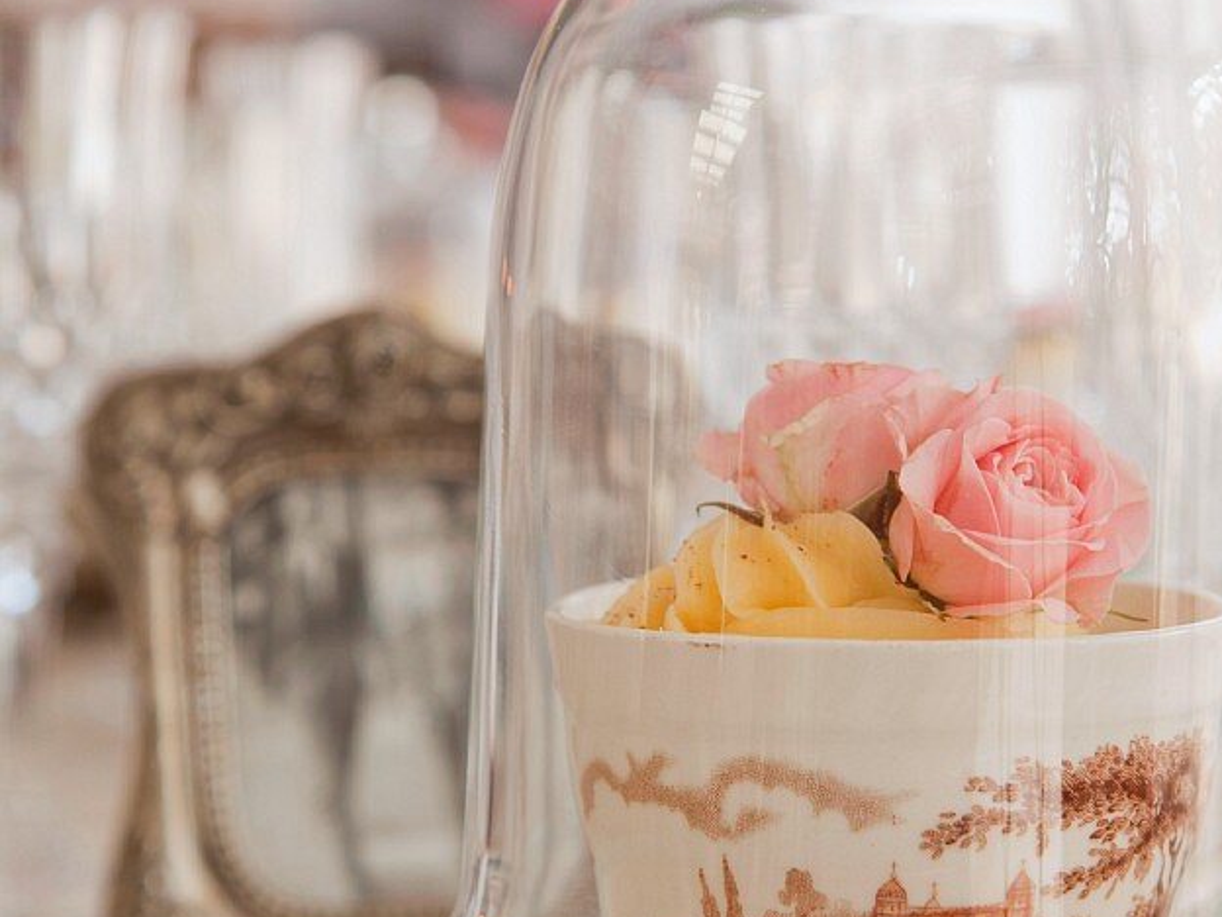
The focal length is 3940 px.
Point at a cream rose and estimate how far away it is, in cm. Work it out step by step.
Pixel: (780, 582)
Opposite edges: (635, 582), (958, 629)
Span in pixels = sqrt((958 - 635)^2 + (629 - 582)^2) = 326 px
Real span: about 4.1 cm
Depth = focal length * real span / span in pixels = 3940 * 4.1 / 326 = 49.6 cm
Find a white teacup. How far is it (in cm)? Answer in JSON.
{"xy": [913, 863], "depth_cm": 48.6}
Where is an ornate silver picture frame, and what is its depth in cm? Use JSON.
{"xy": [290, 647], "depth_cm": 76.5}
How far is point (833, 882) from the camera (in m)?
0.486
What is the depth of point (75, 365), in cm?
93.1
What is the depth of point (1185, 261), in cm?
54.9
